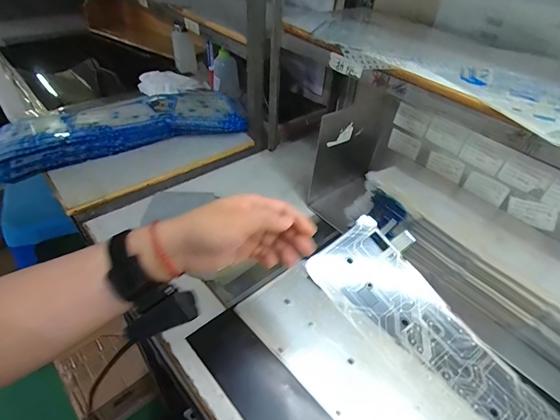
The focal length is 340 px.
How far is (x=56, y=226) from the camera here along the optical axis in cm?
102.5

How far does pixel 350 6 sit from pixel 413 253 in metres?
0.550

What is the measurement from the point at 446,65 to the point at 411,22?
266mm

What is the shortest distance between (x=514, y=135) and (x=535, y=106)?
0.139 ft

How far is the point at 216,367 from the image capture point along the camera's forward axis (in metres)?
0.381

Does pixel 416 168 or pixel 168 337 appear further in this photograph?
pixel 416 168

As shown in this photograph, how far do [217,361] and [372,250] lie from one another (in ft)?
0.852

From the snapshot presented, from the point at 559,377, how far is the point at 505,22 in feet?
1.771

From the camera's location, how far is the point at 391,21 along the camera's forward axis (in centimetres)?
70.1

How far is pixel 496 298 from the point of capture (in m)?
0.446

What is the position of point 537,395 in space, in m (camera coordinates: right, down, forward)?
(0.295, 0.213, 0.390)

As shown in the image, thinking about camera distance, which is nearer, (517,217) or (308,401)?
(308,401)

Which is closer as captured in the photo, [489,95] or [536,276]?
[489,95]

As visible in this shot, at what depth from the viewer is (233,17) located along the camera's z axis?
4.296 feet

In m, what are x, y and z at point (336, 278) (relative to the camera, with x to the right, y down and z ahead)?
(0.080, 0.097, 0.480)

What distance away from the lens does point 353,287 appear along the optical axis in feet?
1.547

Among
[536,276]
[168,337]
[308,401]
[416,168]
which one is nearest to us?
[308,401]

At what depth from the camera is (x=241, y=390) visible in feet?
1.200

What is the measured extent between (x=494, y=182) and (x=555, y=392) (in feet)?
0.933

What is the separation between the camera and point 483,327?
1.543 feet

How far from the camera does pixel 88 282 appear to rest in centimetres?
32.2

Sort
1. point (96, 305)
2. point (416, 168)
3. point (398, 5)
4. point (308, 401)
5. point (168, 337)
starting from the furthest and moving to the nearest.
1. point (398, 5)
2. point (416, 168)
3. point (168, 337)
4. point (308, 401)
5. point (96, 305)

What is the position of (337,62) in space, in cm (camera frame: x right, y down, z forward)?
(8.8, -22.8, 52.6)
